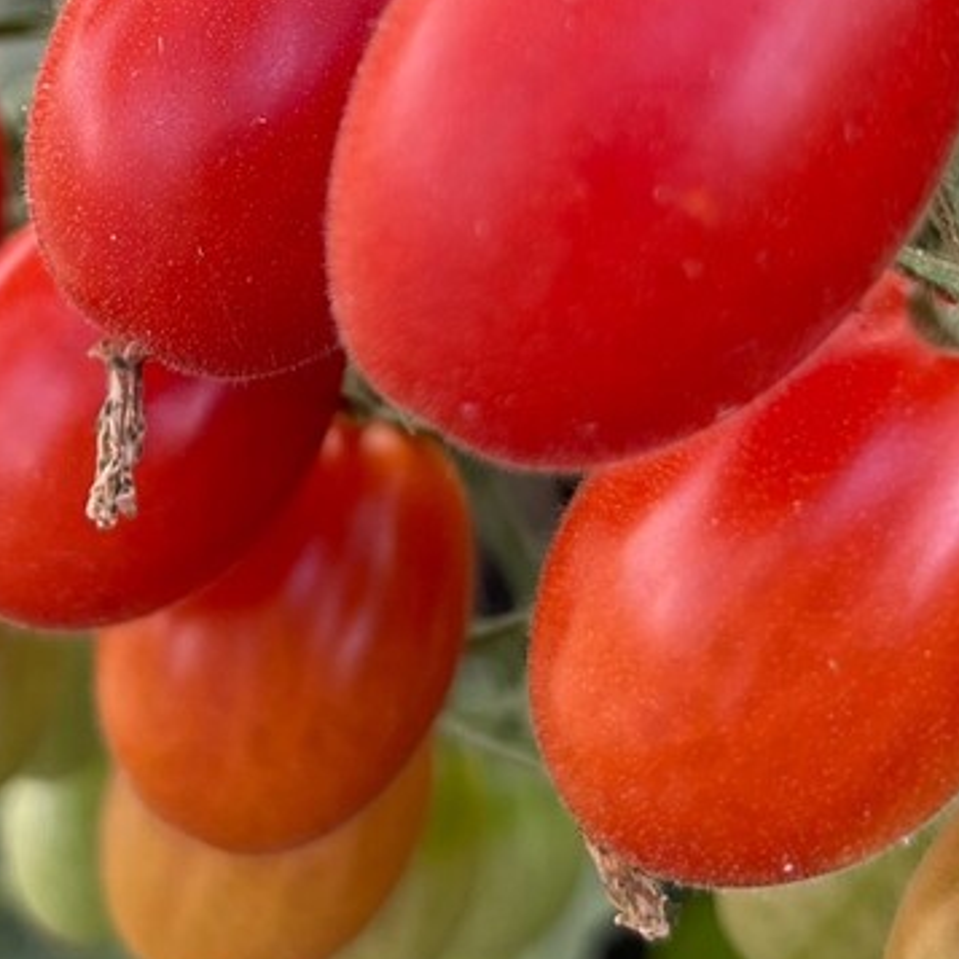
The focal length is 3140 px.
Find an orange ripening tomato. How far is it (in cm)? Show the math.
Pixel: (302, 651)
Opposite edges: (167, 823), (449, 458)
Size in the image = √((449 − 167)² + (823 − 458)²) = 461 px
Physical size ≈ 3.5 cm
Distance from the camera = focal length × physical size ÷ size in the image = 3140 × 3.5 ÷ 461 = 23.8 cm
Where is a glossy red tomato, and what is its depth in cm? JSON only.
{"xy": [654, 100], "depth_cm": 16.2}
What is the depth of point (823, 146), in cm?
16.3
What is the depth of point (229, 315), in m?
0.196
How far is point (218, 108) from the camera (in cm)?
19.1
